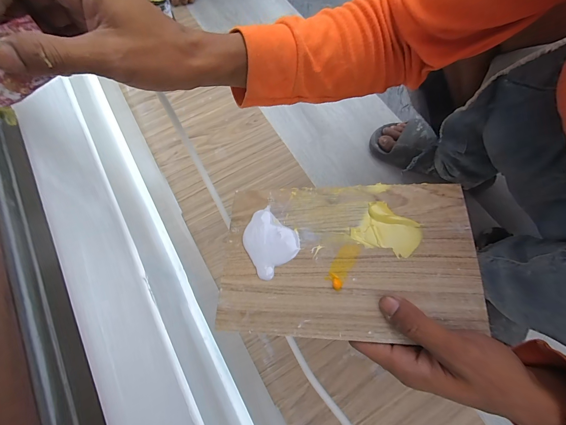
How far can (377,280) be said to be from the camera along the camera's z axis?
0.246 meters

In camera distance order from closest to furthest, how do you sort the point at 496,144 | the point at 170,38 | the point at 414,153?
the point at 170,38 → the point at 496,144 → the point at 414,153

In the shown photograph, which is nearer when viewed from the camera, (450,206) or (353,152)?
(450,206)

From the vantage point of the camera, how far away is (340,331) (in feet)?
0.763

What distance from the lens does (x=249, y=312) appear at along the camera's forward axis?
9.95 inches

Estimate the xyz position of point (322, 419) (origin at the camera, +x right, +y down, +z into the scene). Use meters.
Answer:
(0.073, 0.382, 0.482)

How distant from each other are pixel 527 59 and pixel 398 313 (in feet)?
1.112

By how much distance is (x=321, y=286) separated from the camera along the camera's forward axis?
0.251 m

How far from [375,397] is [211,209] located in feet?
1.708

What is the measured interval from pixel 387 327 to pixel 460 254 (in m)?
0.099

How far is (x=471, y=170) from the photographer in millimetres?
584

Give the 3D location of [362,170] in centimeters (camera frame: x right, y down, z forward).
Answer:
(20.0, -10.5, 65.7)

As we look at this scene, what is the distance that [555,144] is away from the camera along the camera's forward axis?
38.7 cm

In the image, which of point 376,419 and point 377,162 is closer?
point 376,419

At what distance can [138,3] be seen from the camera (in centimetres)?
18.2

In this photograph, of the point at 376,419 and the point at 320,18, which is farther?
the point at 376,419

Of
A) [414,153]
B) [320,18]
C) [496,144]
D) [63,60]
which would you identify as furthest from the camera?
[414,153]

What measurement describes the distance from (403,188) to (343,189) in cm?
6.3

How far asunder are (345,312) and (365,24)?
29.7 centimetres

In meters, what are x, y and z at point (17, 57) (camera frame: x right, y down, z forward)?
(-0.166, -0.097, 0.163)

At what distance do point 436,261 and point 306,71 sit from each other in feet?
0.755

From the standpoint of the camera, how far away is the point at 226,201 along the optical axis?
0.634 meters

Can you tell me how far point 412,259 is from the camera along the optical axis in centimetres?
24.8
